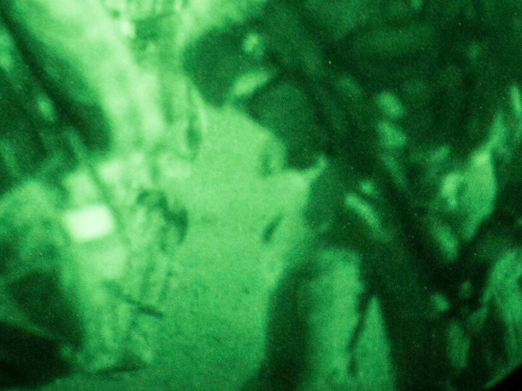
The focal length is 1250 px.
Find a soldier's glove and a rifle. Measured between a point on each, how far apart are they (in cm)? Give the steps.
Soldier's glove: at (508, 254), depth ~ 197.6 cm
Rifle: at (347, 125), depth ~ 191.3 cm
Gap in the image plane ~ 34.1 cm
Depth gap = 197.6 - 191.3 = 6.3 cm
Total distance = sqrt(gap in the image plane**2 + depth gap**2) = sqrt(34.1**2 + 6.3**2) = 34.7 cm
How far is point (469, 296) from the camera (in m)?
1.980
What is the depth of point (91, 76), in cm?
185.8
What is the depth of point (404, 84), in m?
1.903
